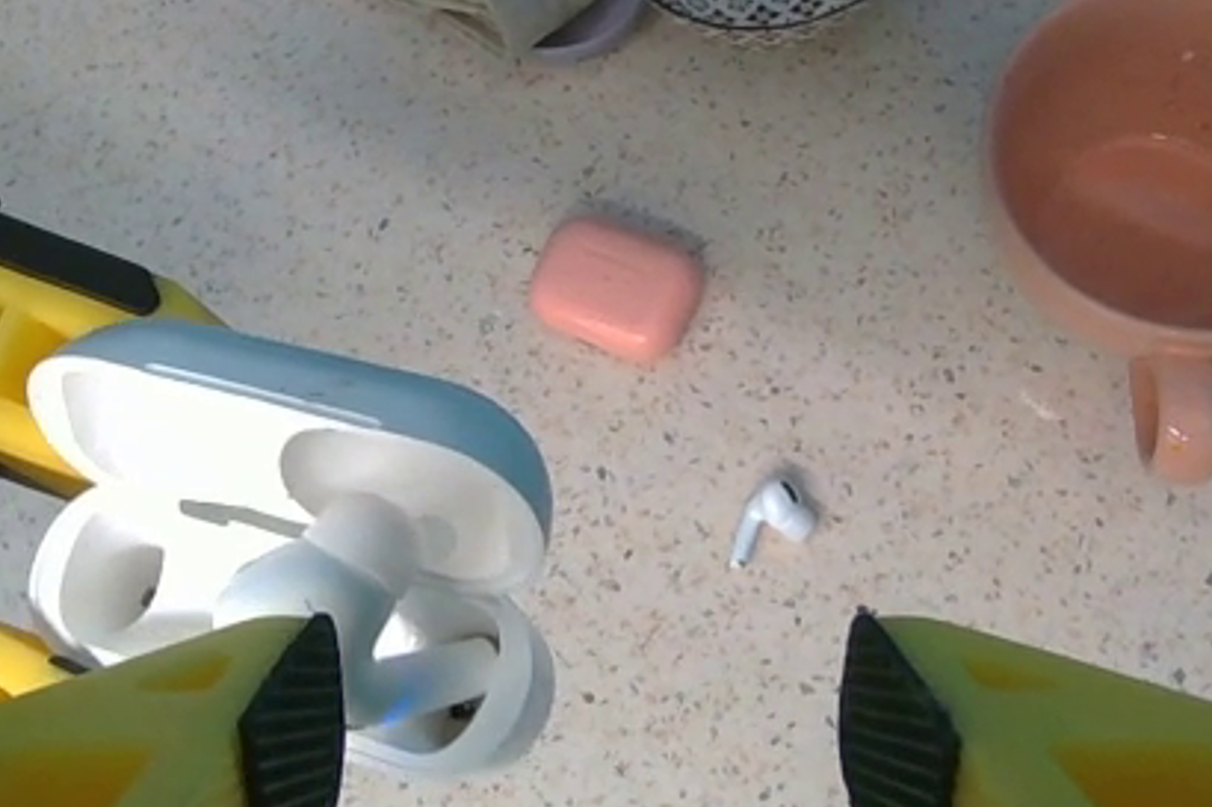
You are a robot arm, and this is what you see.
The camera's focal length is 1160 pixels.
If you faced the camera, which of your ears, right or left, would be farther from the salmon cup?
Right
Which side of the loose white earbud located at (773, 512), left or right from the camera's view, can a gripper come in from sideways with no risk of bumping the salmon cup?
Left
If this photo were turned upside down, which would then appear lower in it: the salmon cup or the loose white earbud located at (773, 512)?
The salmon cup
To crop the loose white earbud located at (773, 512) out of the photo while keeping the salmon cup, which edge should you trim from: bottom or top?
Bottom
